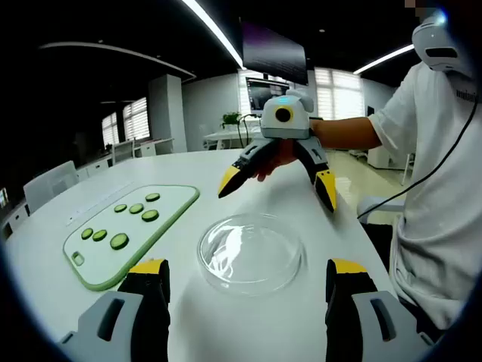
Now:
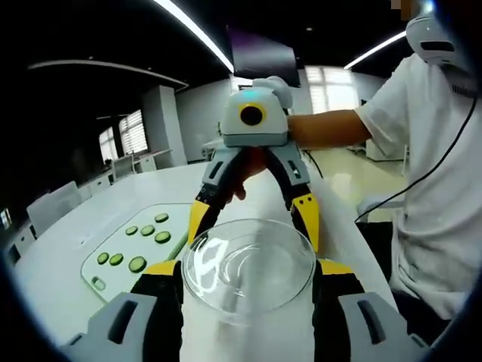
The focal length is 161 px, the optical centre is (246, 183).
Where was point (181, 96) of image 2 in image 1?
[188, 87]
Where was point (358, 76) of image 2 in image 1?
[367, 82]
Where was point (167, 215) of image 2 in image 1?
[158, 195]
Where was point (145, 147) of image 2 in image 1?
[147, 135]
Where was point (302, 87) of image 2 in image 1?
[310, 88]
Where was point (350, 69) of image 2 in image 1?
[359, 75]
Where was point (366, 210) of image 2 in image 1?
[366, 210]
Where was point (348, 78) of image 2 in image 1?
[357, 84]
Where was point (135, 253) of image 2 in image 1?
[119, 229]
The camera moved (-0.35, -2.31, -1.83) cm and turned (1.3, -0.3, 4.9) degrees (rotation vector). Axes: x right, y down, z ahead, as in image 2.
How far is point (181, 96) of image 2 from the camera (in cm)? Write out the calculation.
Same point in image 1: (188, 87)
Lens distortion: too large to triangulate
Estimated depth ~ 447.3 cm
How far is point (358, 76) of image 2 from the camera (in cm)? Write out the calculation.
Same point in image 1: (367, 82)
Lens distortion: too large to triangulate
Estimated depth ~ 328.1 cm
